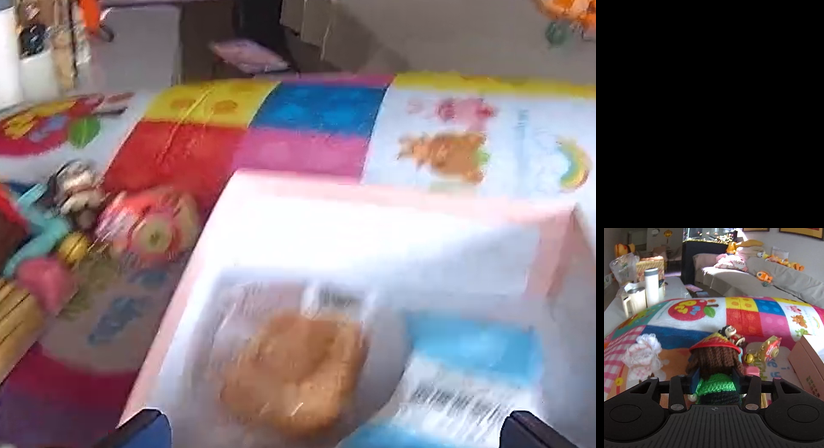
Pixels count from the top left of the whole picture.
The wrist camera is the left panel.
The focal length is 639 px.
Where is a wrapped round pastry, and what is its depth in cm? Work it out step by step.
Pixel: (294, 368)
Edges: (236, 349), (355, 389)
Size in the image = sqrt((355 - 236)^2 + (389 - 349)^2) = 126 px
Physical size: about 5.5 cm
Depth = focal length * physical size / size in the image = 639 * 5.5 / 126 = 27.9 cm
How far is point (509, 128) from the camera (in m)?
0.478
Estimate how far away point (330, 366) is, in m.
0.273
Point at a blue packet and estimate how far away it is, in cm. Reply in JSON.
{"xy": [462, 385], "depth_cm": 24.6}
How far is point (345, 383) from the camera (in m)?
0.271
